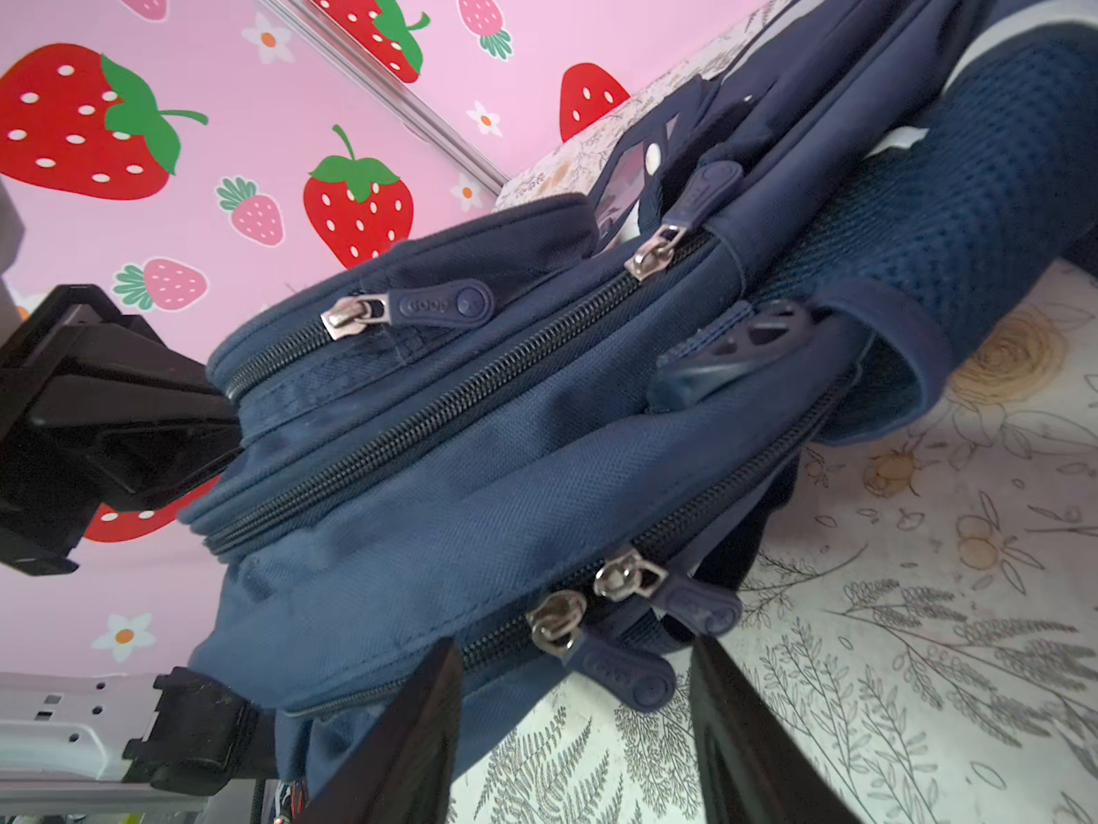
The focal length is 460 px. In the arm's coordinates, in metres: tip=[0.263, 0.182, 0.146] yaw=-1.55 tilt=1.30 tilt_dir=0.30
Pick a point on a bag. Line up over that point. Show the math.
Bag: pixel (530, 419)
Going straight down, the gripper lands at: (838, 735)
Error right in the picture ≈ -0.011 m
Error up in the picture ≈ 0.064 m
Picture right, in the arm's axes = (cos(yaw), sin(yaw)) = (cos(-1.55), sin(-1.55)) = (0.021, -1.000)
Picture up, in the arm's axes = (-sin(yaw), cos(yaw)) = (1.000, 0.021)
Move = error right × picture right + error up × picture up = -0.011 × (0.021, -1.000) + 0.064 × (1.000, 0.021) = (0.064, 0.012) m
New position = tip + move = (0.263, 0.182) + (0.064, 0.012) = (0.327, 0.194) m
Length of the move = √(0.064² + 0.012²) = 0.065 m
Lined up to begin with (within 0.02 m)? 0.065 ≥ 0.02, so no
